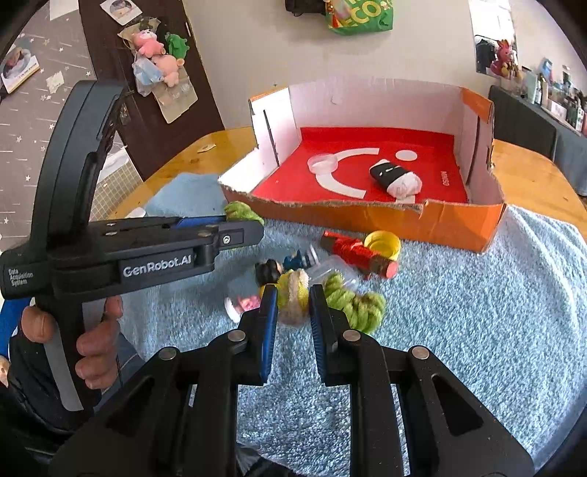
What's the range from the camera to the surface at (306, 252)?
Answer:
About 18.7cm.
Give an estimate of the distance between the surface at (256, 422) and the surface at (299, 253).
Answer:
About 13.1cm.
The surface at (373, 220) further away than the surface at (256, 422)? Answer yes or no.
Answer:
Yes.
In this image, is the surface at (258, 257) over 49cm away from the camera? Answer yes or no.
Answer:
No.
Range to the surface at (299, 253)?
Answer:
About 17.9cm.
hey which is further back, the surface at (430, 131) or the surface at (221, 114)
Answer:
The surface at (221, 114).
